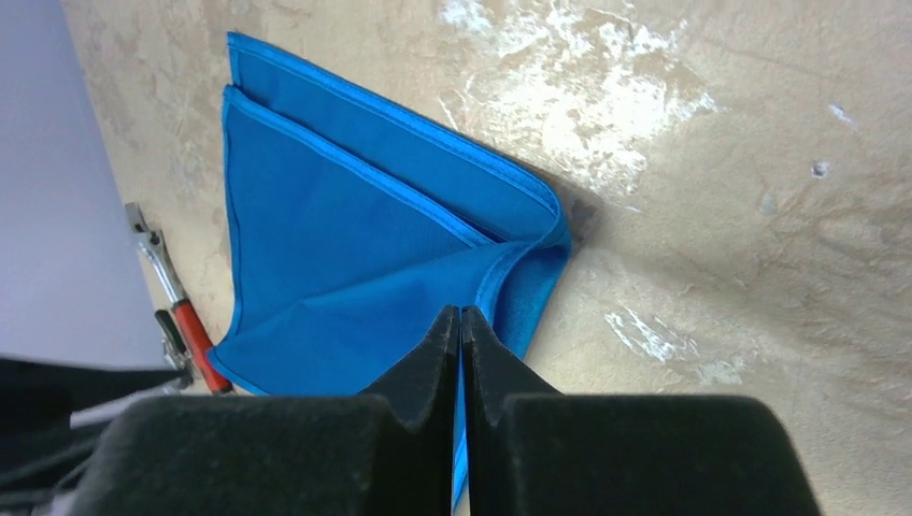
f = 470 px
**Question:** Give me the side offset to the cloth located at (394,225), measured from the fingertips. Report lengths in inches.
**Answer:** For the cloth located at (394,225): 1.3 inches left.

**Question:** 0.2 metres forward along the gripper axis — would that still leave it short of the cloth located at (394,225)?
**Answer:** no

